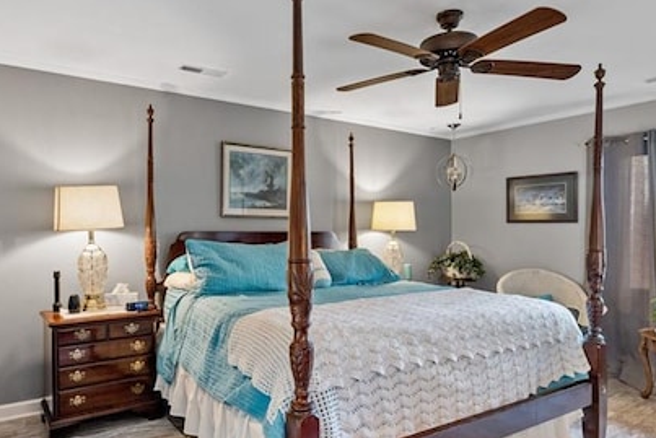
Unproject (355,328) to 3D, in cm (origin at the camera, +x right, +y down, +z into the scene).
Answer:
(12, 51, 212)

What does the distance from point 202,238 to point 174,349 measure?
1.21m

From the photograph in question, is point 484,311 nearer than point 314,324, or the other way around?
point 314,324

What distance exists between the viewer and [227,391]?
2.19 metres

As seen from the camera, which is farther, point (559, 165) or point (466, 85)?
point (559, 165)

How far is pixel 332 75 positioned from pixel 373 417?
2557 millimetres

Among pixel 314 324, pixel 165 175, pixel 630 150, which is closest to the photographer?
pixel 314 324

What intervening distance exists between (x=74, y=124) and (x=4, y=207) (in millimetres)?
789

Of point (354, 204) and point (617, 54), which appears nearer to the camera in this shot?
point (617, 54)

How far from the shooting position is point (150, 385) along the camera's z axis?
9.96ft

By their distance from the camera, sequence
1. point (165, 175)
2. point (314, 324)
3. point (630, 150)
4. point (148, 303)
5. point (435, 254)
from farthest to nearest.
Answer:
point (435, 254) > point (630, 150) > point (165, 175) > point (148, 303) > point (314, 324)

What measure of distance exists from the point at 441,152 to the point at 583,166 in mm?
1632

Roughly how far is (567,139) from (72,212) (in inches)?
185

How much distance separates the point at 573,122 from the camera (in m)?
4.95

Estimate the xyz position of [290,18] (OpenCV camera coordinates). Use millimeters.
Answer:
(-227, -1129, 2628)

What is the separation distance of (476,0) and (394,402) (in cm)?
204

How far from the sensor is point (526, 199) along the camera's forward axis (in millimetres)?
5292

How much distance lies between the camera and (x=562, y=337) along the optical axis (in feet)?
9.07

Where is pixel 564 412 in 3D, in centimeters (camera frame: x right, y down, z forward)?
(133, 112, 274)

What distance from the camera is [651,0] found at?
260 cm

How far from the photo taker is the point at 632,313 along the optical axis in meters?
4.36

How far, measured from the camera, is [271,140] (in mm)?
4386

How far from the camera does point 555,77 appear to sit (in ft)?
8.77
